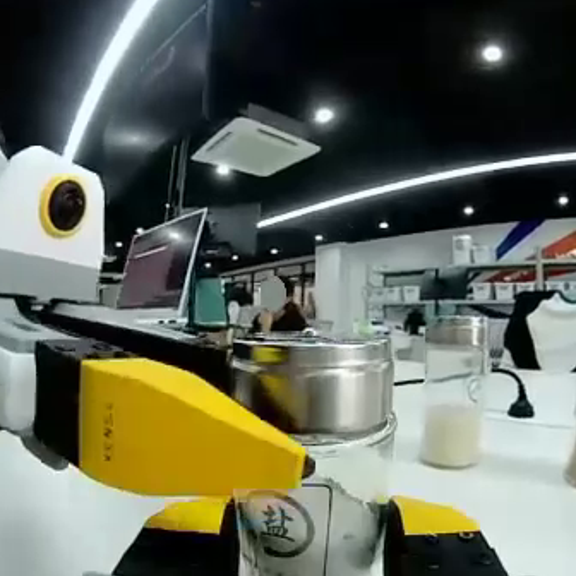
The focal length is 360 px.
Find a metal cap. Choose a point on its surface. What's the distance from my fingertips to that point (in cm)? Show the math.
Where the fingertips would meet: at (341, 485), depth: about 12.8 cm
Metal cap: at (306, 384), depth: about 8.4 cm
Ahead = object depth - fingertip depth = 8.4 - 12.8 = -4.4 cm
Right of the fingertips: about -1.3 cm
Down from the fingertips: about -4.4 cm
Distance = sqrt(ahead^2 + right^2 + down^2) = sqrt((-4.4)^2 + (-1.3)^2 + (-4.4)^2) = 6.4 cm
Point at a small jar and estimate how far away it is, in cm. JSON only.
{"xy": [458, 354], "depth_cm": 25.9}
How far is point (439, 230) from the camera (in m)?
5.363
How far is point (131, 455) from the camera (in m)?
0.061
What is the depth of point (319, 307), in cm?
565.0
